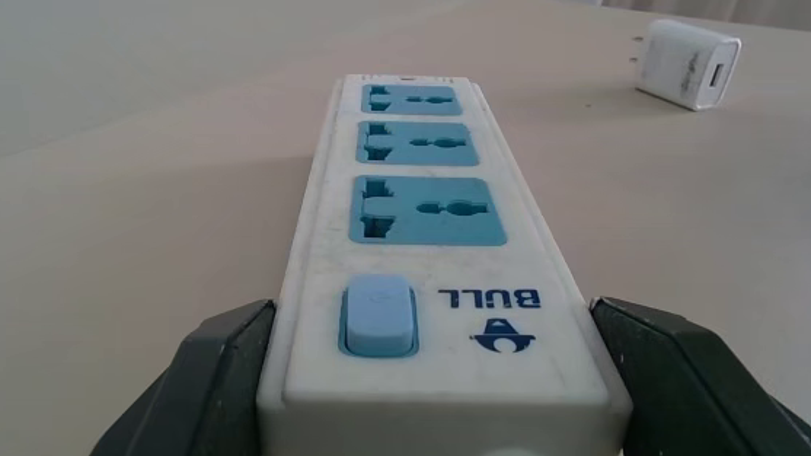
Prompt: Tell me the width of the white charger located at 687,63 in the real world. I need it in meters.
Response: 0.050 meters

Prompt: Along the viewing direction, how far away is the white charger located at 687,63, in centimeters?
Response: 30.8 centimeters

